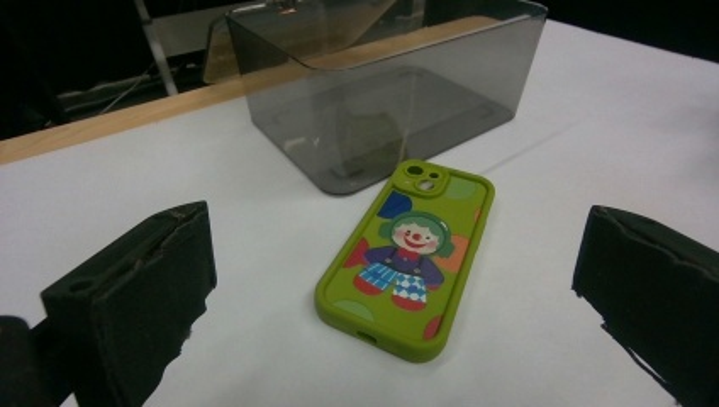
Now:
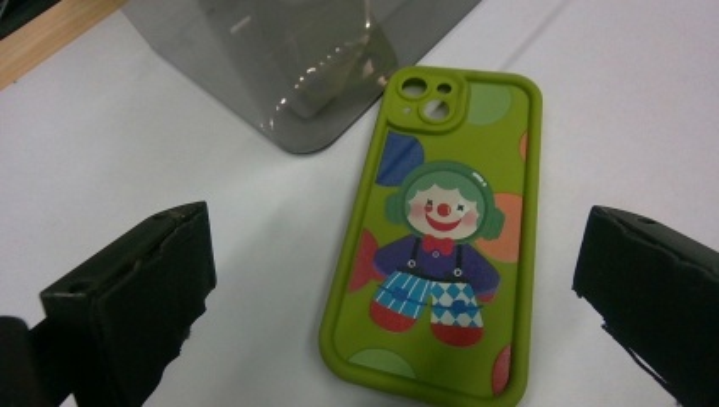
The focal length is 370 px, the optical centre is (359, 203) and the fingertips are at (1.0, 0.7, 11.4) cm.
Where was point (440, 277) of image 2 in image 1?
[405, 271]
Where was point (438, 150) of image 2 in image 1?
[421, 205]
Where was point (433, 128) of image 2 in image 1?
[421, 193]
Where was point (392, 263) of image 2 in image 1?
[375, 258]
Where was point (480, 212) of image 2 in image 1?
[440, 242]
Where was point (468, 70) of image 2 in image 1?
[452, 168]
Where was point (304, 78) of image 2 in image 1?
[348, 154]
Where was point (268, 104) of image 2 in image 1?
[320, 164]
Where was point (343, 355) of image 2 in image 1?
[329, 300]
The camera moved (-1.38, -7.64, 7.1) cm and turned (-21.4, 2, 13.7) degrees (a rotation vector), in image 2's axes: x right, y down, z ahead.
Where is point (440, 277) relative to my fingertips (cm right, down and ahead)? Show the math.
In image 1: (405, 271)
Lens distortion: small
Without the rotation = (405, 271) rotated by (21.4, -2, -13.7) degrees = (390, 121)
Shift in y = 121 - 277 = -156 px
Pixels from centre = 121 - 203 = -82 px
Depth = (focal length * move down - pixels from centre * move ahead) / shift = (370 * (-7.64) - (-82) * 7.1) / (-156) = (-2826.8 - (-582.2)) / (-156) = -2244.6 / (-156) = 14.4 cm
Right of the camera = (x - centre x) * depth / focal length = (440 - 359) * 14.4 / 370 = 3.2 cm
Down from the camera = (y - centre y) * depth / focal length = (277 - 203) * 14.4 / 370 = 2.9 cm
From the fingertips = (right, down, depth) - fingertips = (3.2, 2.9, 14.4) - (1.0, 0.7, 11.4) = (2.2, 2.2, 3.0) cm
If I closed now, would that point be between the fingertips? no
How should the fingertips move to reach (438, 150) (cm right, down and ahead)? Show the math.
In image 1: (421, 205)
Lens distortion: small
Without the rotation = (421, 205) rotated by (21.4, -2, -13.7) degrees = (393, 47)
Shift in y = 47 - 150 = -103 px
Pixels from centre = 47 - 203 = -156 px
Depth = (focal length * move down - pixels from centre * move ahead) / shift = (370 * (-7.64) - (-156) * 7.1) / (-103) = (-2826.8 - (-1107.6)) / (-103) = -1719.2 / (-103) = 16.7 cm
Right of the camera = (x - centre x) * depth / focal length = (438 - 359) * 16.7 / 370 = 3.6 cm
Down from the camera = (y - centre y) * depth / focal length = (150 - 203) * 16.7 / 370 = -2.4 cm
From the fingertips = (right, down, depth) - fingertips = (3.6, -2.4, 16.7) - (1.0, 0.7, 11.4) = (2.6, -3.1, 5.3) cm
If I closed now, would that point be between the fingertips? no
